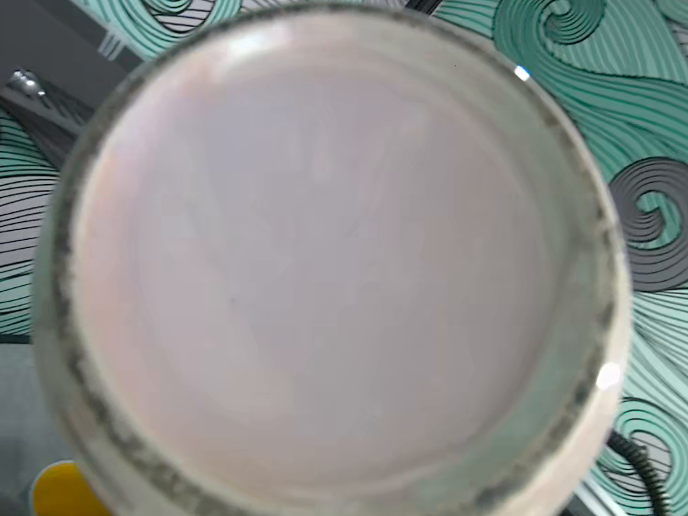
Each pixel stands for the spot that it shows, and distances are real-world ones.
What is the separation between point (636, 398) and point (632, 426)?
0.04 meters

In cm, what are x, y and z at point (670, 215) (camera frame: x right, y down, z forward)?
(44.0, -5.0, 65.1)

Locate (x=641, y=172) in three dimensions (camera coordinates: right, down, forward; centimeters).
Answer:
(41.1, -10.7, 67.3)

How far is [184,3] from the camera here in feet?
1.75

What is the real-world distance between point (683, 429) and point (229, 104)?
739 mm

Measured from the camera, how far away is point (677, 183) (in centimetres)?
65.6

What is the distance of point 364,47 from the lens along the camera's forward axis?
6.4 cm

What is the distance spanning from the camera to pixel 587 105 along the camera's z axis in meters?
0.71

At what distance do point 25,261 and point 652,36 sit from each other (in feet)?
2.97

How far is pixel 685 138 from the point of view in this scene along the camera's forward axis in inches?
26.16

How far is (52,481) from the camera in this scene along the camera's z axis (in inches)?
14.83

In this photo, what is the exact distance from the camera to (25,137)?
1.659 ft

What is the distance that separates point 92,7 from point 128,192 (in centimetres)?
51.7

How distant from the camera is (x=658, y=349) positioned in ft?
2.05

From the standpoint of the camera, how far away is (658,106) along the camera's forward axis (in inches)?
26.88

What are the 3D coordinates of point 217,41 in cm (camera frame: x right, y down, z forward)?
(-1.6, -2.5, 6.2)

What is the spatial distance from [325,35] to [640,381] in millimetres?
711

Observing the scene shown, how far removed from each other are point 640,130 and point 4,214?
2.740 feet
